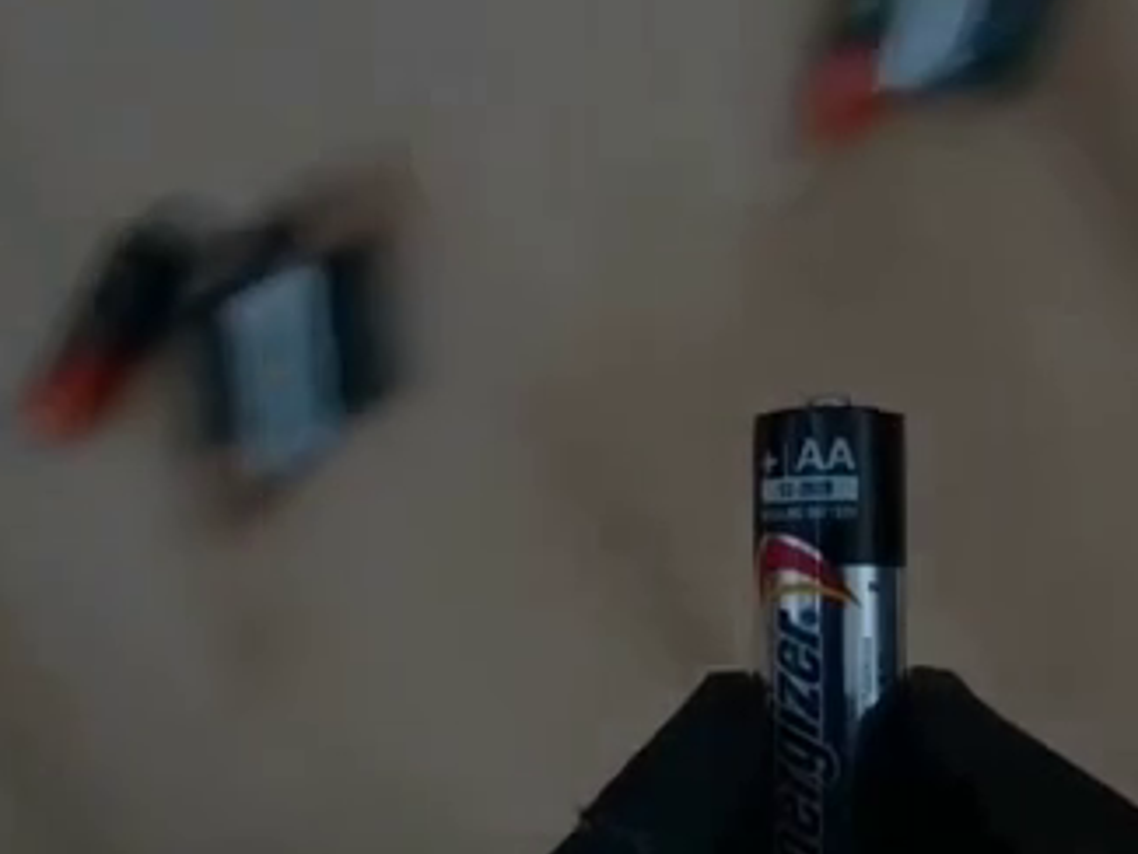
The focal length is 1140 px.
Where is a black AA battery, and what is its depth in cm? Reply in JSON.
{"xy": [824, 670], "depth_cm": 9.5}
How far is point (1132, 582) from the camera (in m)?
0.25
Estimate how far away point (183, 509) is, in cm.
24.5
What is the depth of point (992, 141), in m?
0.24
